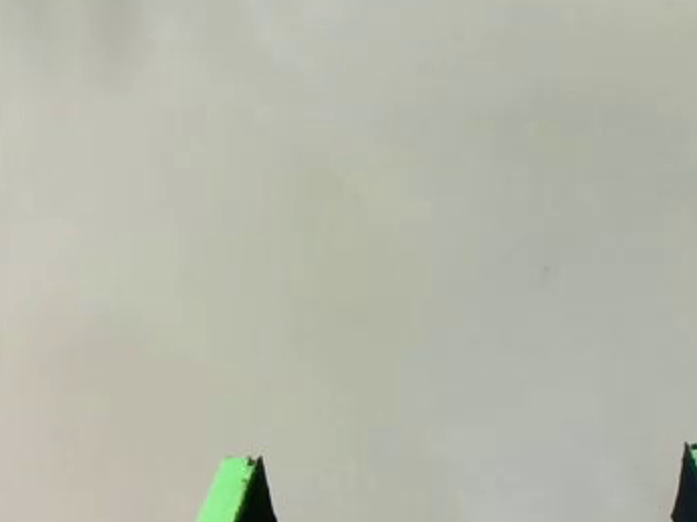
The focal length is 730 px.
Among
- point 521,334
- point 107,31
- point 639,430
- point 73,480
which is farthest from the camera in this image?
point 107,31

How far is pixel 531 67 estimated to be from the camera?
43.7cm

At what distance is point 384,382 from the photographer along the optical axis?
1.221 ft

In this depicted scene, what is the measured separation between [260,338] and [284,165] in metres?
0.118

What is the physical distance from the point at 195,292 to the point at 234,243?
0.124 feet

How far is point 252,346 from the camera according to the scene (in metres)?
0.410

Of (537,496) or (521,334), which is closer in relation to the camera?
(537,496)

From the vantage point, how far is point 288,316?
0.411 metres

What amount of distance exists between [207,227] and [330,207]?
0.084 metres

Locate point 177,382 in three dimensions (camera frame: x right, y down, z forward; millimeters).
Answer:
(-101, 70, 416)

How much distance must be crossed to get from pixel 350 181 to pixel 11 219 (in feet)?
0.957

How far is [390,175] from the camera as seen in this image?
43.3cm

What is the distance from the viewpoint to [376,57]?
0.485 metres

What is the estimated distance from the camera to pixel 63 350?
1.510 ft

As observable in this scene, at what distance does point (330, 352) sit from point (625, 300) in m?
0.157

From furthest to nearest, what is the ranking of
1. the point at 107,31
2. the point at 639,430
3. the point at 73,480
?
the point at 107,31 → the point at 73,480 → the point at 639,430

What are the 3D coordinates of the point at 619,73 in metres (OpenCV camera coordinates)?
(0.163, -0.116, 0.412)

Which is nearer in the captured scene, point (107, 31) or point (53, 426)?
point (53, 426)

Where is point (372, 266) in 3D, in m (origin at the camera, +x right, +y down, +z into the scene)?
(0.013, 0.003, 0.407)

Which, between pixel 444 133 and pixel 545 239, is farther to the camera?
pixel 444 133

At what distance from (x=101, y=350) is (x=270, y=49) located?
24.7 cm

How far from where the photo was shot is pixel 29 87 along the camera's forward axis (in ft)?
2.050

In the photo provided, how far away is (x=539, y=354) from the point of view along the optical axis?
1.149 feet
